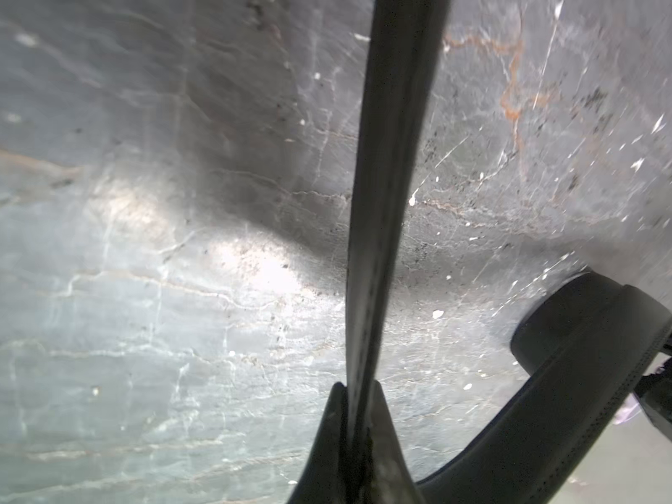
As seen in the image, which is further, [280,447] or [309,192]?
[280,447]

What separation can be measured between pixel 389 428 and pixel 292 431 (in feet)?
0.427

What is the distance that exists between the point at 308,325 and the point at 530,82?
0.494 feet

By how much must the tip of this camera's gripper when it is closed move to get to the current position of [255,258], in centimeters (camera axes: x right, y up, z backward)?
(-4.0, 4.5, -2.2)

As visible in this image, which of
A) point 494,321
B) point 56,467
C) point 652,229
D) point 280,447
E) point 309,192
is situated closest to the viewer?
point 309,192

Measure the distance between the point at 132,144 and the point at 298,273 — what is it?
7.1 cm

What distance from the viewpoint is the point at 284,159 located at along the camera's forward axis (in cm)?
10.3

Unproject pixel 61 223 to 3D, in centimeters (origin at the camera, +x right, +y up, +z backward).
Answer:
(-8.3, 0.8, -9.2)

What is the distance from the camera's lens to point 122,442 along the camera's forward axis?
0.462ft

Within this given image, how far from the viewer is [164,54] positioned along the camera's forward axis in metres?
0.080

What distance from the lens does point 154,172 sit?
0.305ft

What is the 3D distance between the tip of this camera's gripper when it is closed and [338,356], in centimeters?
6.8

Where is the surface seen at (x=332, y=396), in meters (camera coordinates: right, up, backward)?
(-0.001, -0.042, -0.089)

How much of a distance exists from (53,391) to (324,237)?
0.384ft

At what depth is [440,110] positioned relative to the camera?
0.113 meters

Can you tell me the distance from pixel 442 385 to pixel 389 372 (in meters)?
0.065

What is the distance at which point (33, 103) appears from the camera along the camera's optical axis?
78 mm

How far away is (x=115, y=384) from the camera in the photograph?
12.5 centimetres

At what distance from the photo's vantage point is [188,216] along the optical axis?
103mm

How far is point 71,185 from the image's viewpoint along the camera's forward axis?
88 millimetres

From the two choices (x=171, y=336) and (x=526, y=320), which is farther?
(x=526, y=320)

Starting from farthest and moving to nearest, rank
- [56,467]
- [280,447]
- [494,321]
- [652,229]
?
[652,229] > [494,321] > [280,447] > [56,467]

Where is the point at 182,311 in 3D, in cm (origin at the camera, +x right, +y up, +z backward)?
(-6.1, -2.2, -11.9)

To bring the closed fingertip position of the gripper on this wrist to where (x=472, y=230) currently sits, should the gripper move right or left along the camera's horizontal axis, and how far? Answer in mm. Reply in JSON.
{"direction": "right", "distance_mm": 69}

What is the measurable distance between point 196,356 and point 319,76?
120 millimetres

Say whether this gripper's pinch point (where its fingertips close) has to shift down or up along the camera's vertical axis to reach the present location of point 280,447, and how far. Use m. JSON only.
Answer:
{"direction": "down", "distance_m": 0.068}

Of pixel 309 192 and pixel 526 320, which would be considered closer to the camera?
pixel 309 192
